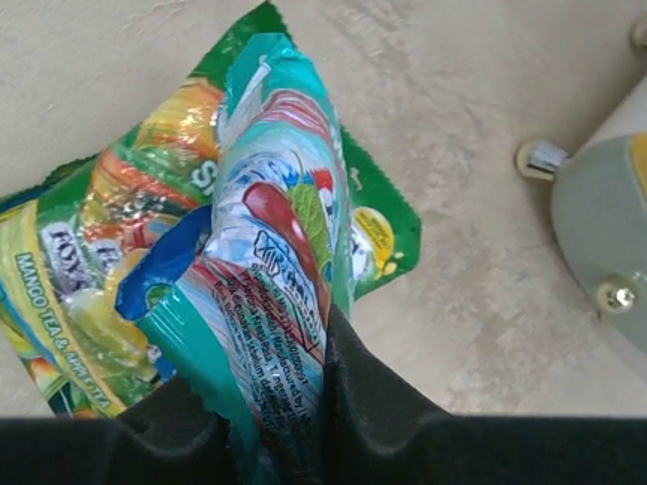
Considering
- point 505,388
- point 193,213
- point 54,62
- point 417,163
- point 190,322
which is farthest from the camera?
point 505,388

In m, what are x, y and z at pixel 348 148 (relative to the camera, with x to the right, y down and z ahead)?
(0.010, -0.037, 0.238)

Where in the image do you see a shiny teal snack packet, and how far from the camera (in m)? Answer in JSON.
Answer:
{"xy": [268, 244], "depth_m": 0.101}

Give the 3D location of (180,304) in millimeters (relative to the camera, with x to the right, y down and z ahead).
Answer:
(-22, 10, 91)

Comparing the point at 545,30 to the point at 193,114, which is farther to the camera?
the point at 545,30

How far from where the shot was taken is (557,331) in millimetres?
428

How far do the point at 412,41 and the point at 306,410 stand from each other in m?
0.266

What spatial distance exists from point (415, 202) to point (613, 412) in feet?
0.917

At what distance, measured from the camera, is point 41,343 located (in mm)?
212

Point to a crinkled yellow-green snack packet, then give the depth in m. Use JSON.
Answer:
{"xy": [87, 244], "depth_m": 0.205}

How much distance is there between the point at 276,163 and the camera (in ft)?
0.401

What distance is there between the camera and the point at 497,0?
0.344 metres

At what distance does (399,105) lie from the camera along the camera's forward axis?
326mm

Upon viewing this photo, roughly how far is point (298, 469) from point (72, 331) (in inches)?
5.47

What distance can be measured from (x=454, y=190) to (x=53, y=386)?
0.242 meters

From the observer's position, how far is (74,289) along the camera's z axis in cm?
20.5

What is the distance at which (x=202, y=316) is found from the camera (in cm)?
9.2

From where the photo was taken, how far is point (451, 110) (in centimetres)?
34.3

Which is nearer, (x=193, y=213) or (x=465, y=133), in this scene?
(x=193, y=213)
